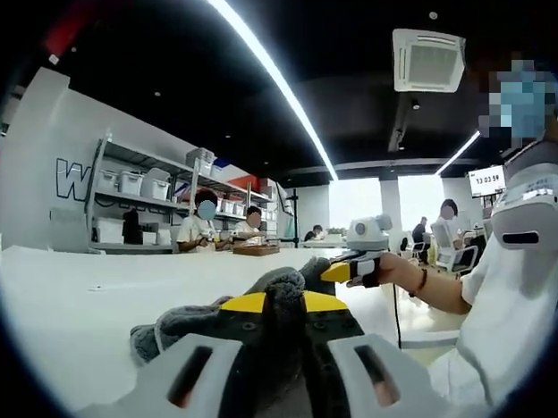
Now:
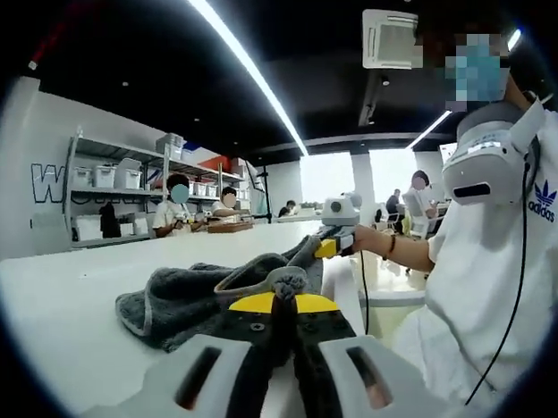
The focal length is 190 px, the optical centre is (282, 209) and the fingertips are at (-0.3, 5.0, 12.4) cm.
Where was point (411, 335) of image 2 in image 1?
[441, 381]
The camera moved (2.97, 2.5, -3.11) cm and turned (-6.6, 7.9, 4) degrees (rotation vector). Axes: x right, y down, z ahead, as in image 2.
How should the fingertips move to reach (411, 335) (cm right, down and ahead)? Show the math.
Same point in image 1: (441, 381)
Lens distortion: too large to triangulate
Depth by eye ≈ 19.2 cm
Right of the camera ≈ 20.1 cm
Down from the camera ≈ 19.6 cm
From the fingertips = (right, down, depth) - fingertips = (20.1, 19.6, 19.2) - (-0.3, 5.0, 12.4) = (20.4, 14.6, 6.8) cm
Between the fingers? no
